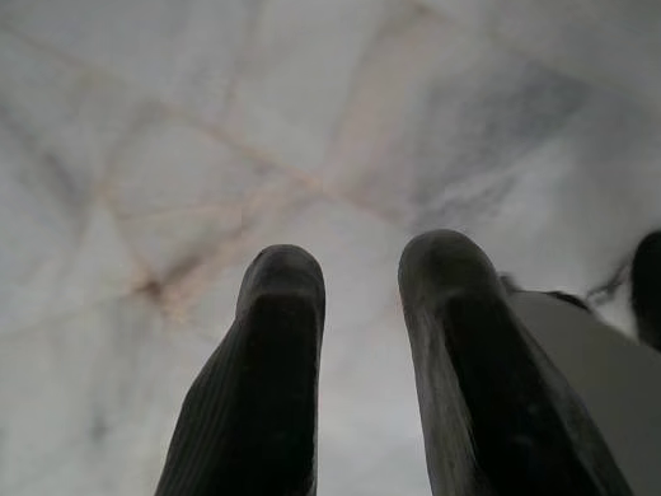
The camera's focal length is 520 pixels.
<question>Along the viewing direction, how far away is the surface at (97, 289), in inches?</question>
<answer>27.7</answer>
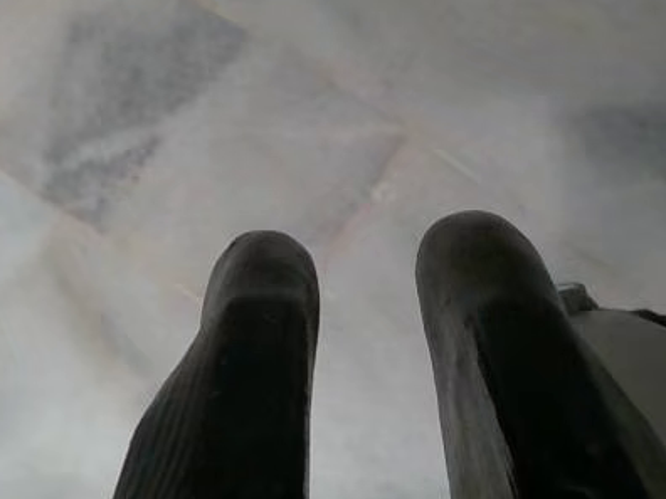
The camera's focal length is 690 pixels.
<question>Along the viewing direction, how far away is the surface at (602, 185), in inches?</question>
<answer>24.0</answer>
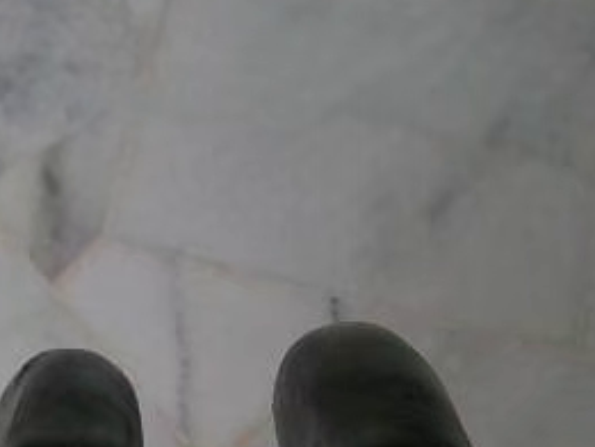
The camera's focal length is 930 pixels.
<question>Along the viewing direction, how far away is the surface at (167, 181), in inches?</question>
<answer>30.2</answer>
